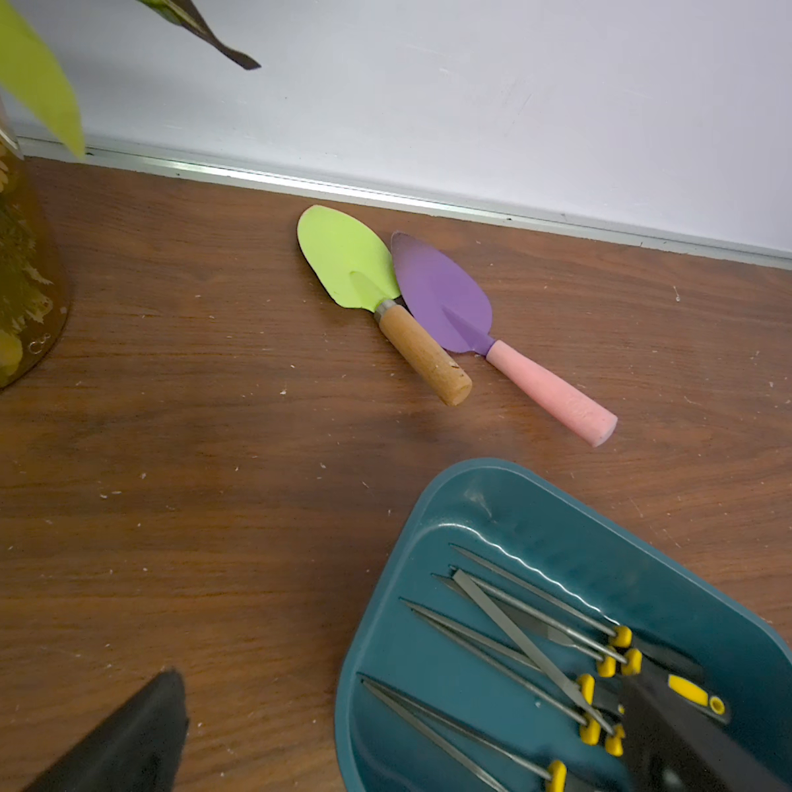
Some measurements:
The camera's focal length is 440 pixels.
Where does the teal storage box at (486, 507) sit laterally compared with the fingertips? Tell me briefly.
That's 5.3 centimeters right.
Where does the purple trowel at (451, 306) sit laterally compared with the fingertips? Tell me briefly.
That's 4.4 centimeters right.
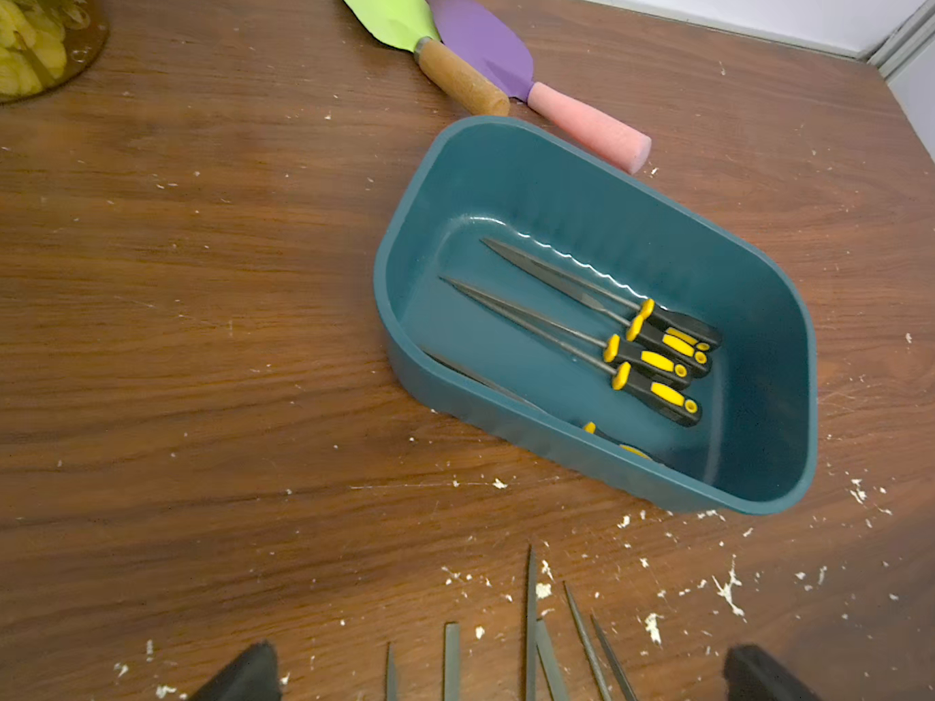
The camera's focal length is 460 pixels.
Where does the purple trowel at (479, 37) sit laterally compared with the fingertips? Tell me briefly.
That's 1.3 centimeters left.
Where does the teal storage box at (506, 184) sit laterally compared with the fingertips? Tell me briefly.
That's 0.7 centimeters right.
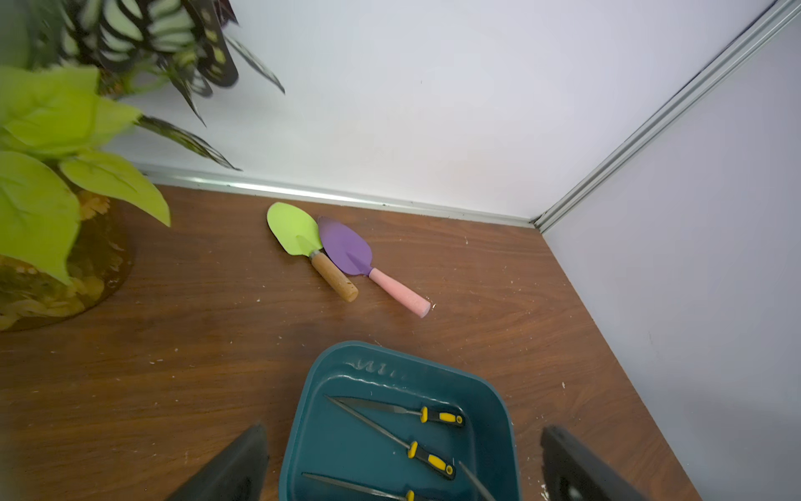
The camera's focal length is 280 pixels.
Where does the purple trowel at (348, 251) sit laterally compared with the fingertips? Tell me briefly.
That's 8.1 centimeters left.
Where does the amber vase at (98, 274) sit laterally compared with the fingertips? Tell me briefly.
That's 28.6 centimeters left.
